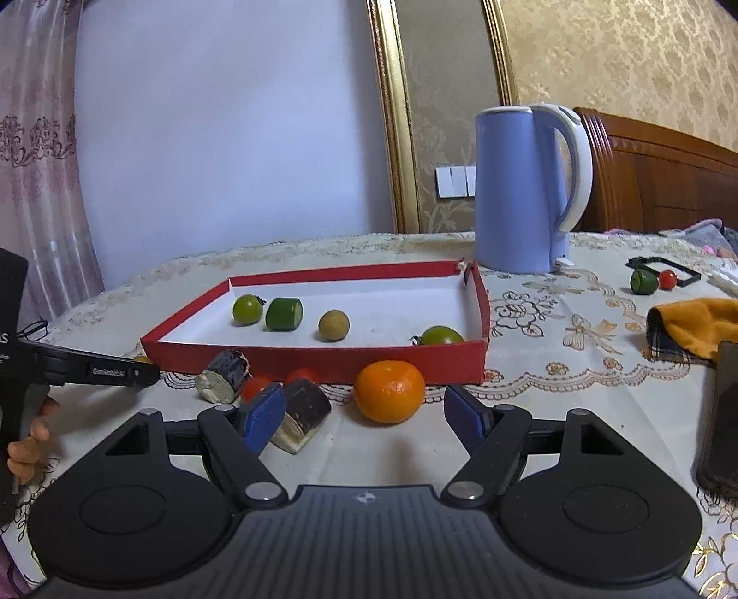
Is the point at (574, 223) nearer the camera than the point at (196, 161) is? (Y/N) Y
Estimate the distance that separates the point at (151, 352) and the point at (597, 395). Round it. 38 cm
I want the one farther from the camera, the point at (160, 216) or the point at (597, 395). The point at (160, 216)
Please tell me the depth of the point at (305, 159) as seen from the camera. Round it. 100 cm
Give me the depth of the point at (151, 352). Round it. 29 cm
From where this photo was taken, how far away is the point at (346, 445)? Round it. 19 cm
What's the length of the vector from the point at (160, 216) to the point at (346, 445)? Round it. 121 cm
